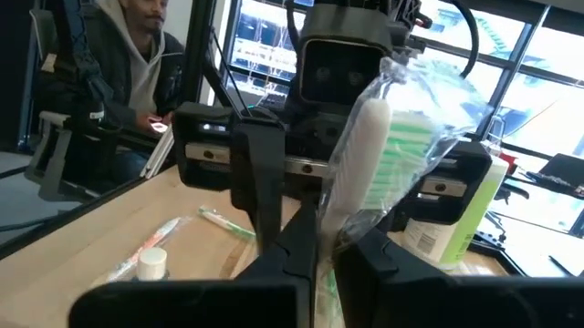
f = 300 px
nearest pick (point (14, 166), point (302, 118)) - point (302, 118)
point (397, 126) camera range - 0.07 meters
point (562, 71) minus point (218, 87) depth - 2.49 meters
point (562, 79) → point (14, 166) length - 4.92 meters
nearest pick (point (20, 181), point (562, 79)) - point (20, 181)
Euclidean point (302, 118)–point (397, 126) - 0.12 meters
